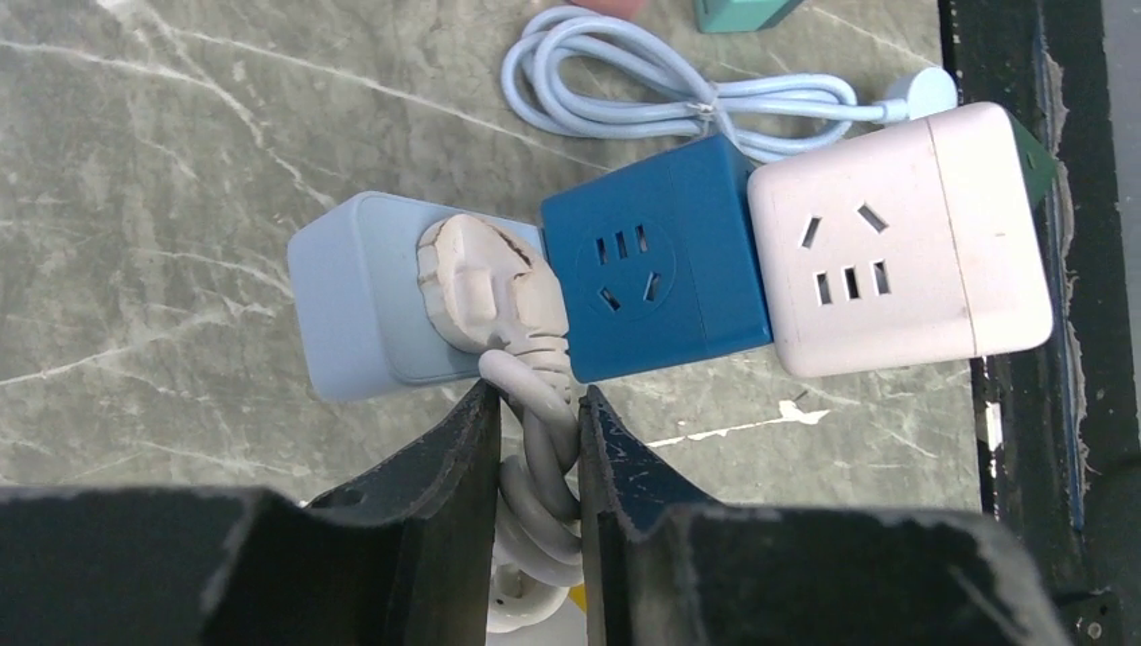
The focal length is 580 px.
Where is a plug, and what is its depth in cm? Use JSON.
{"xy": [904, 276], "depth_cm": 13.2}
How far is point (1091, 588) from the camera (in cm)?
37.2
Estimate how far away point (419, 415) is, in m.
0.278
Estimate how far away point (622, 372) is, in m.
0.169
